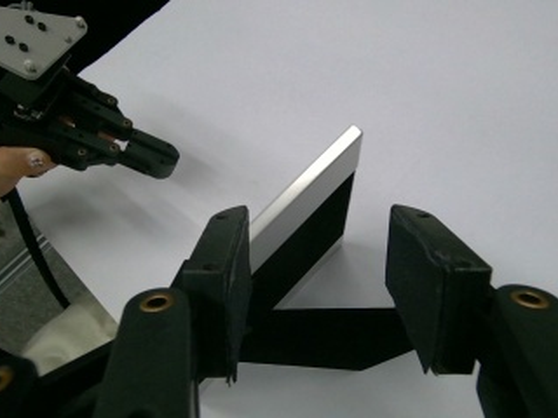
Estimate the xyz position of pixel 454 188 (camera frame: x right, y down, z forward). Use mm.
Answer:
(137, -16, 293)

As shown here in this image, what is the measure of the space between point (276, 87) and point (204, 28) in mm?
168

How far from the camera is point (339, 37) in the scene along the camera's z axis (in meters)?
0.42

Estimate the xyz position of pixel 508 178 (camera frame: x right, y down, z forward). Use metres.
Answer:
(0.176, -0.023, 0.285)

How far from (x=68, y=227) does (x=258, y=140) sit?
208mm

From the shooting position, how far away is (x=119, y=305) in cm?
32.2

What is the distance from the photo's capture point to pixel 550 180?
0.28m

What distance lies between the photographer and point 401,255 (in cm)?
9.1

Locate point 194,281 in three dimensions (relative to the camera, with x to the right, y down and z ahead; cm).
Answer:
(-1.6, 1.3, 7.1)

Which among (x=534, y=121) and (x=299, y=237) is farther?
(x=534, y=121)

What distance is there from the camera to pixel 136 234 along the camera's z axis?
0.35m

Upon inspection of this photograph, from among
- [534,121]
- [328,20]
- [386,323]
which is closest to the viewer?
[386,323]

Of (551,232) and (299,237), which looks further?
(551,232)

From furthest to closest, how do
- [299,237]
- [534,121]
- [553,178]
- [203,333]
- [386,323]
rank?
[534,121] > [553,178] > [386,323] > [299,237] > [203,333]

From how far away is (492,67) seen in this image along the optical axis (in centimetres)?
34.3

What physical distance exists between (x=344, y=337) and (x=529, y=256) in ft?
0.45

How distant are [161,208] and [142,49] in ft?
0.87

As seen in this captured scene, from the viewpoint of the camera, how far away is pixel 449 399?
0.743 ft

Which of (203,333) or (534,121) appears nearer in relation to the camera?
(203,333)

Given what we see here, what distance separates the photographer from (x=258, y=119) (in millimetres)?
386

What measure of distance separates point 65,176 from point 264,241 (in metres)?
0.36

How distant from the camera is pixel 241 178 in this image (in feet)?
1.16

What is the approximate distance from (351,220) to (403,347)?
102 mm
